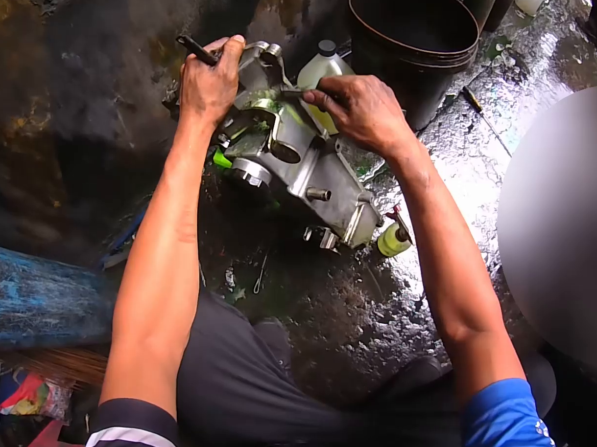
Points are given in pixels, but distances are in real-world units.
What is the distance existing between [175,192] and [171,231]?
42 mm

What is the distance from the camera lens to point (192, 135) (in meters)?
0.305

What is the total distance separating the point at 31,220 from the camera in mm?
492

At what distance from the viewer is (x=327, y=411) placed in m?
0.387

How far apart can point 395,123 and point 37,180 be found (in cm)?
65.7

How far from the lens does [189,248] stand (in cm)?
31.2

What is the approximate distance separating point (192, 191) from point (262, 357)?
25.3cm

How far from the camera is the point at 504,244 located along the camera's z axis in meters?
0.732

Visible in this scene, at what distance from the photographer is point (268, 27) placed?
61.7 cm

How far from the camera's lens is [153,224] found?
0.293 m

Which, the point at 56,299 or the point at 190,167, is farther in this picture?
the point at 56,299

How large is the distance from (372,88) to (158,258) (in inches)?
11.59

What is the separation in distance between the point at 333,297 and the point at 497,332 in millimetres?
481

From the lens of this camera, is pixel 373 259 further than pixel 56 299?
Yes

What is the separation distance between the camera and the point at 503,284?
70.3 cm

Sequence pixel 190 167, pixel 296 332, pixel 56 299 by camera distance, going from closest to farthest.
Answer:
pixel 190 167 < pixel 56 299 < pixel 296 332

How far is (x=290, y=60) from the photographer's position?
0.780m

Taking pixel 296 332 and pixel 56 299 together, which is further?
pixel 296 332

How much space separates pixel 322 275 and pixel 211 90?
1.784 ft

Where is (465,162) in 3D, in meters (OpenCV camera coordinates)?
(0.493, -0.179, 0.781)

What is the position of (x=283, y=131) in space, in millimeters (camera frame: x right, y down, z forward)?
(-18, -115, 368)

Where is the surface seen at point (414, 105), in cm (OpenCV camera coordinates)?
(27.9, -27.9, 64.4)

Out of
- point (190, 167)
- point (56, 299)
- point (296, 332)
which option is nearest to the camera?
point (190, 167)
